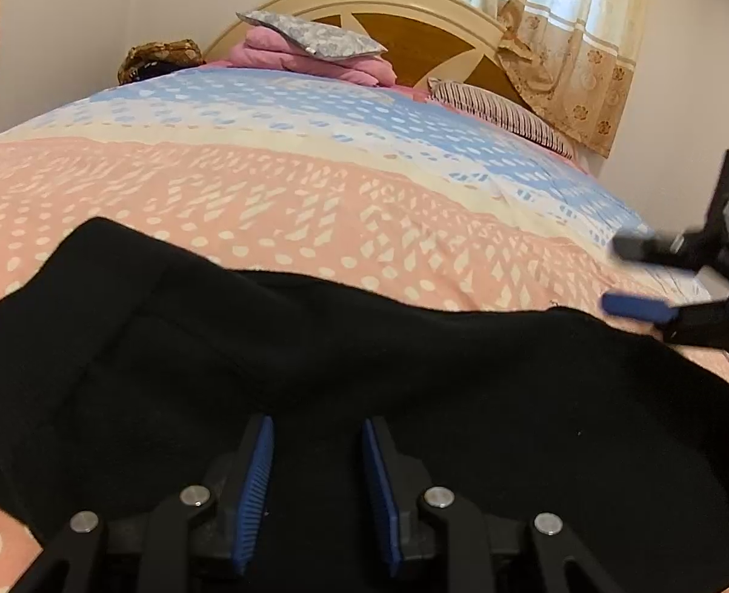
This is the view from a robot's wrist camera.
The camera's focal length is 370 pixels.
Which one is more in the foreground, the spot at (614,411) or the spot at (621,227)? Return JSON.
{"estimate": "spot at (614,411)"}

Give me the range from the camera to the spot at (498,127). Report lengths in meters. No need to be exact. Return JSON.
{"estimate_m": 1.21}

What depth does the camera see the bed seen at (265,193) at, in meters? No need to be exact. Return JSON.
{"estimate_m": 0.25}

